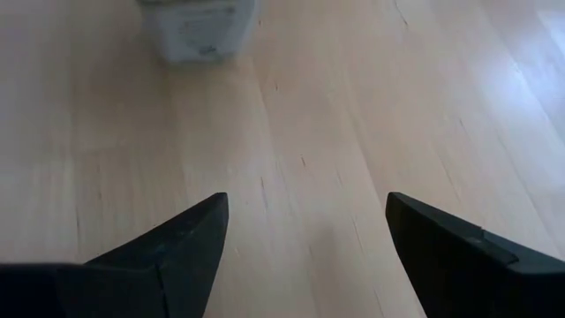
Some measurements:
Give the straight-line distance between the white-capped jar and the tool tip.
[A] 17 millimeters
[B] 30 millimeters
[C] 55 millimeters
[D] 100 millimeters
[D]
